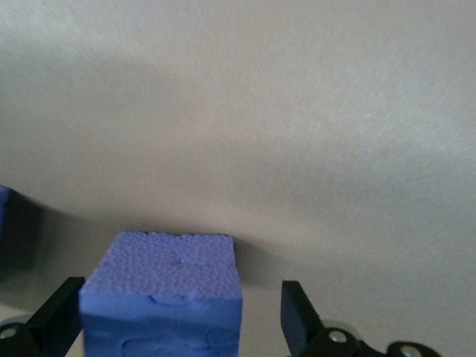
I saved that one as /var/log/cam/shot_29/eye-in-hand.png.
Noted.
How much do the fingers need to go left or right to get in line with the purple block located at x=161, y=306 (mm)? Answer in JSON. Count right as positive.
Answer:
{"right_mm": -4}
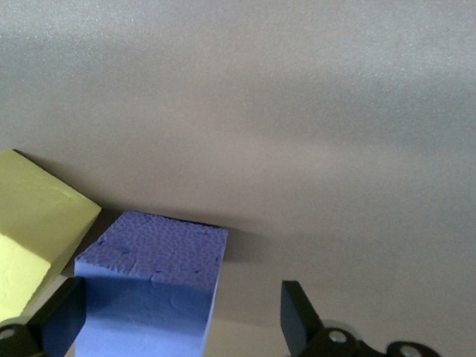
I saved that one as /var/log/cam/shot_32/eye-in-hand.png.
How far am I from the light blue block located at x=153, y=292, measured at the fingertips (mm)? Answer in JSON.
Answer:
{"answer_mm": 30}
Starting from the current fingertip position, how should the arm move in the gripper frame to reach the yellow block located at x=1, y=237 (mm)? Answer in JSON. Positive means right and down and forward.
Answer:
{"right_mm": -76, "down_mm": -37, "forward_mm": -21}
